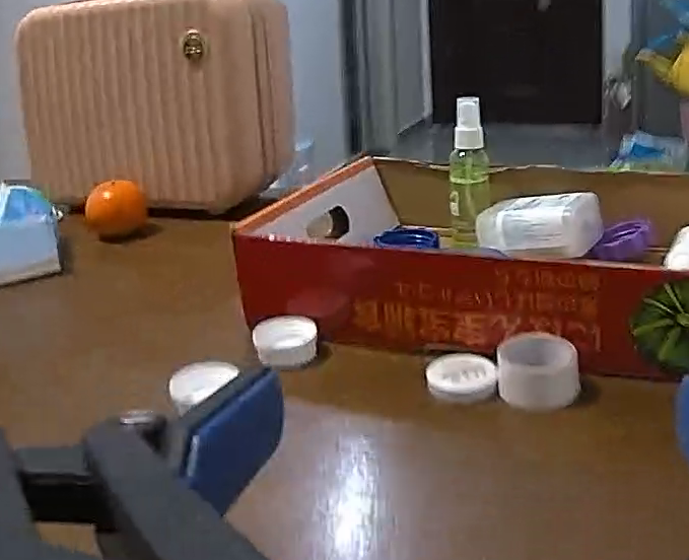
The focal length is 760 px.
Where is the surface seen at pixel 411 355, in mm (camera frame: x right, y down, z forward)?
(41, 47, 470)

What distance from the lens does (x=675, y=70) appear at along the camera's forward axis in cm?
256.7

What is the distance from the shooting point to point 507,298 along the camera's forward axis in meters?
0.426

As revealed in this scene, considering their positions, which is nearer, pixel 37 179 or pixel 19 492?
pixel 19 492

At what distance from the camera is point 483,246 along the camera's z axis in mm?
588

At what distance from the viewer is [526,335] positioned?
0.421m

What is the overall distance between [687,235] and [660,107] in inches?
107.72

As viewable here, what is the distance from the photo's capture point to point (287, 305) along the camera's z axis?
19.69 inches

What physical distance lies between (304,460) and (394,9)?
14.368 ft

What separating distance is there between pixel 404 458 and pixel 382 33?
165.74 inches

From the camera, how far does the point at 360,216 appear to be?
0.640 metres

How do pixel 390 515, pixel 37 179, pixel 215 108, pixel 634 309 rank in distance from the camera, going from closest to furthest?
pixel 390 515 → pixel 634 309 → pixel 215 108 → pixel 37 179

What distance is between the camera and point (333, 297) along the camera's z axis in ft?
1.575

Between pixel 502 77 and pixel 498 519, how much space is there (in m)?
4.869

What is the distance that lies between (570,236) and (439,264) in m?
0.159

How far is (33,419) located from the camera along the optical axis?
1.393ft

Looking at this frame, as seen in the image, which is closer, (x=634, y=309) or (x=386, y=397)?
(x=634, y=309)

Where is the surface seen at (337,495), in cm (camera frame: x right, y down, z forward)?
(-0.6, 10.1, 34.7)

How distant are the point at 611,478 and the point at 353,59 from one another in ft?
12.959

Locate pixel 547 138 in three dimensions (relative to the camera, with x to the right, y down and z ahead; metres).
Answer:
(1.251, -0.874, 4.512)

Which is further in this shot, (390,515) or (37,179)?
(37,179)

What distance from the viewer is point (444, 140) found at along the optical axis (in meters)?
4.619

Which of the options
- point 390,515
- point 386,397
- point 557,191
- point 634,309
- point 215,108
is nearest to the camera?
point 390,515
